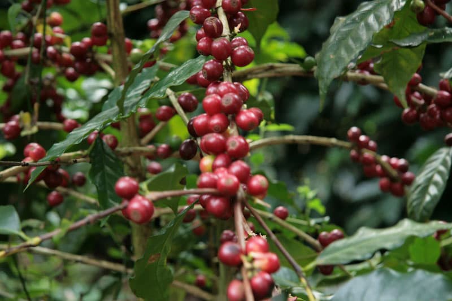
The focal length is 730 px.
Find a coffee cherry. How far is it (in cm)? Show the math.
Pixel: (139, 209)
Opposite edges: (134, 196), (145, 223)
Size in pixels = sqrt((145 - 134)^2 + (223 - 196)^2) = 29 px
Actual size ≈ 1.4 cm
Depth = focal length * actual size / size in pixels = 730 * 1.4 / 29 = 35.2 cm
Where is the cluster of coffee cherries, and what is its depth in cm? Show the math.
Pixel: (48, 174)
Opposite edges: (24, 155), (81, 186)
Size in pixels = sqrt((81 - 24)^2 + (186 - 155)^2) = 65 px
Actual size ≈ 4.5 cm
Depth = focal length * actual size / size in pixels = 730 * 4.5 / 65 = 50.5 cm
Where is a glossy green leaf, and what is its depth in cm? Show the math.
Pixel: (399, 57)
Opposite edges: (400, 101), (407, 5)
Size in pixels = sqrt((407 - 400)^2 + (101 - 5)^2) = 96 px
Actual size ≈ 6.6 cm
Depth = focal length * actual size / size in pixels = 730 * 6.6 / 96 = 50.2 cm
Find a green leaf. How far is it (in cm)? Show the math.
Pixel: (129, 108)
Opposite edges: (25, 188), (205, 57)
Size in pixels = sqrt((205 - 25)^2 + (188 - 57)^2) = 223 px
Actual size ≈ 13.5 cm
Depth = focal length * actual size / size in pixels = 730 * 13.5 / 223 = 44.2 cm
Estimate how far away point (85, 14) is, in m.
0.786
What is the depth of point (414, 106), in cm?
56.6
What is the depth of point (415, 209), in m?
0.542
